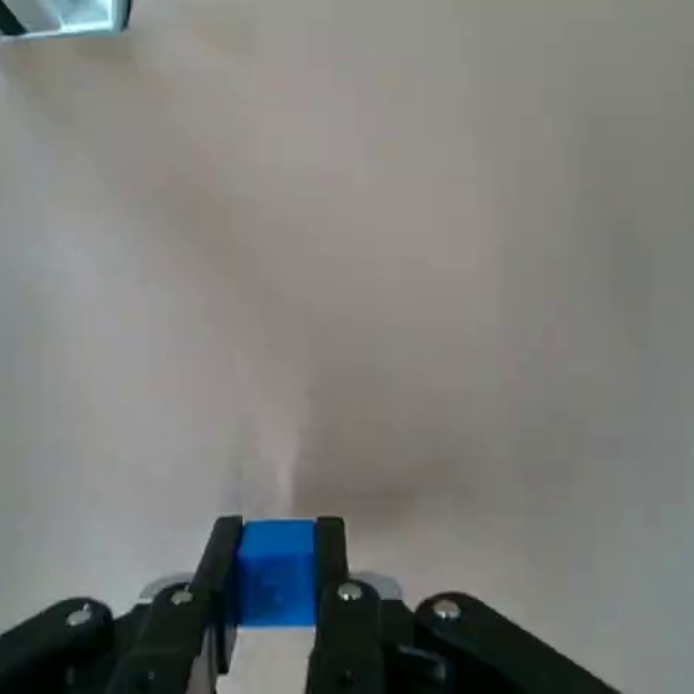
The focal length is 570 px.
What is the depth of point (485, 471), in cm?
17.9
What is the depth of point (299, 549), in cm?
13.9
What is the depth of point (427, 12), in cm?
21.1
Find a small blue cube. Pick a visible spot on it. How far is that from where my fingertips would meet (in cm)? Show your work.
Where the fingertips would meet: pixel (283, 543), depth ≈ 15.6 cm
Small blue cube: pixel (278, 547), depth ≈ 14.0 cm
Ahead = object depth - fingertip depth = 14.0 - 15.6 = -1.6 cm
Right of the fingertips ≈ 0.0 cm
Down from the fingertips ≈ -0.4 cm
Total distance = sqrt(ahead^2 + right^2 + down^2) = sqrt((-1.6)^2 + 0.0^2 + (-0.4)^2) = 1.6 cm
